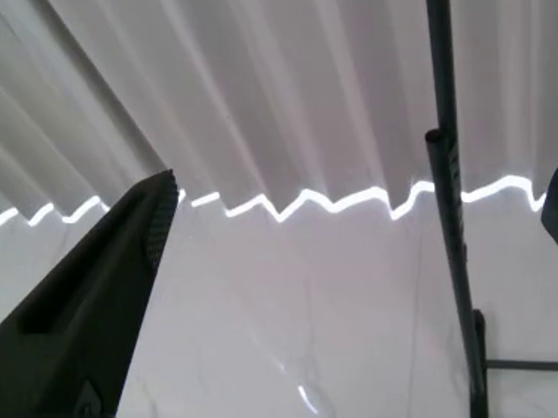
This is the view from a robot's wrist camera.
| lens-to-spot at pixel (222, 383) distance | 4.1 feet. |
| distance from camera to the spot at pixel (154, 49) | 4.1 feet. |
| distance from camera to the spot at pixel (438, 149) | 1.6 feet. |
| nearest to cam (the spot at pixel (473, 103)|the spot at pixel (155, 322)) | The spot at pixel (473, 103). |
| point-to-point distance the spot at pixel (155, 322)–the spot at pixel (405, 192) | 2.7 feet. |
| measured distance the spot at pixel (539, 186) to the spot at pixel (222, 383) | 3.2 feet. |
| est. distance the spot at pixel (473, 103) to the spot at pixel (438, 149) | 2.6 feet. |
